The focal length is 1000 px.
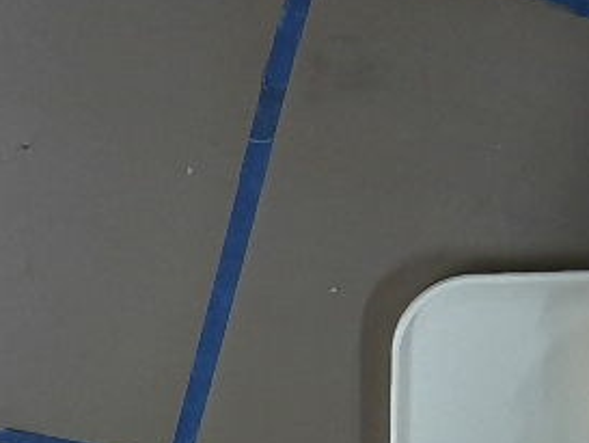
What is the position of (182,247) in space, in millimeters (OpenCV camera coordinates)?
(-47, 11, 419)

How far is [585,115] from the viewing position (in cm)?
42.1

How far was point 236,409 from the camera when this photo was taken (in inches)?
17.22

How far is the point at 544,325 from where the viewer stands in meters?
0.439

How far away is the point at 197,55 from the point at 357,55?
6.4cm

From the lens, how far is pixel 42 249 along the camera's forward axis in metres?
0.415

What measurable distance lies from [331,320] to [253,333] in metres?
0.034

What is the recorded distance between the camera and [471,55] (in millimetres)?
412

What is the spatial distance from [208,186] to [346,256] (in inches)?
2.58

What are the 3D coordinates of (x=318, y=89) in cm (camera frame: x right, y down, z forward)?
(0.9, -5.3, 41.0)

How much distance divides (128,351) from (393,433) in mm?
121

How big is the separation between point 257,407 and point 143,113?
5.38 inches

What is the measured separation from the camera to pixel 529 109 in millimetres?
419

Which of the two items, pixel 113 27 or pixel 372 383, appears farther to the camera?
pixel 372 383

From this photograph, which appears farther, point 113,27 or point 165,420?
point 165,420

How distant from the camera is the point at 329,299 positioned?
16.92 inches

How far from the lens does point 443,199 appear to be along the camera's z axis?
42.4 centimetres

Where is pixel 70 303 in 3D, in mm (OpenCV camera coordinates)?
(-95, 35, 421)

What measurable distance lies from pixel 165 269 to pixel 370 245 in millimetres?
87

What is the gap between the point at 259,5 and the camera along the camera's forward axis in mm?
401
